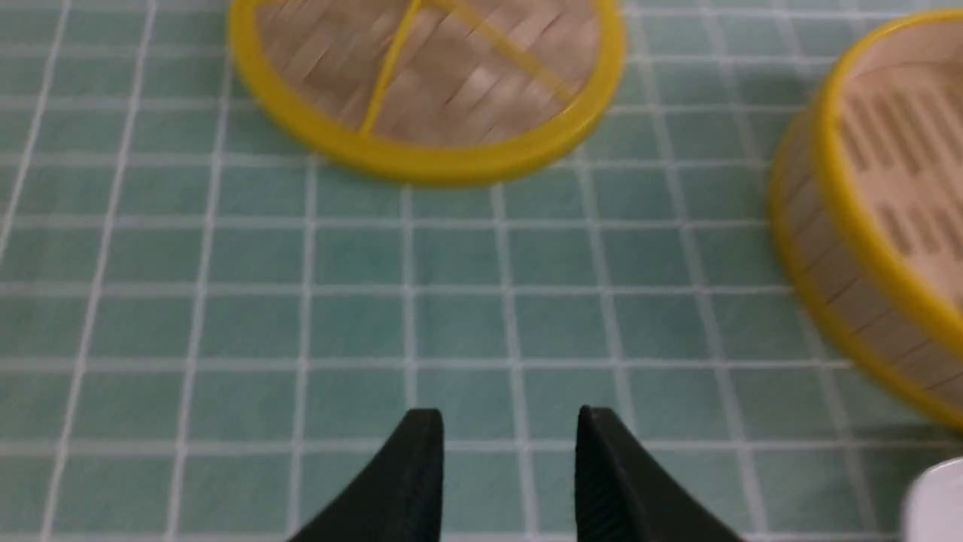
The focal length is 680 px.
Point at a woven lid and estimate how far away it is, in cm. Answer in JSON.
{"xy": [449, 74], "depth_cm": 36.9}
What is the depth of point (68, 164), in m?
0.36
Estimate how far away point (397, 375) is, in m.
0.32
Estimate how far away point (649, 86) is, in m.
0.41
